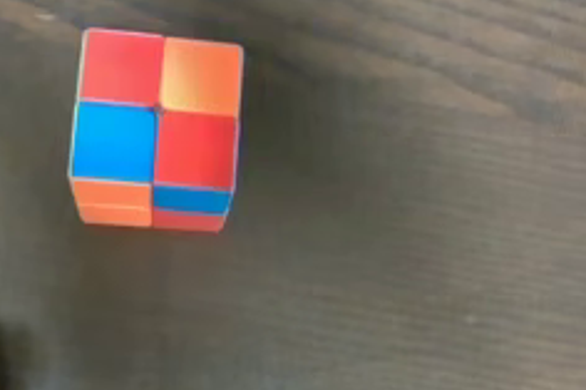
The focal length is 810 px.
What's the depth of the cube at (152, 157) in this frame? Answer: The camera is 241 mm from the cube at (152, 157).
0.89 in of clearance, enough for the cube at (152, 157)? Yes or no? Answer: No.
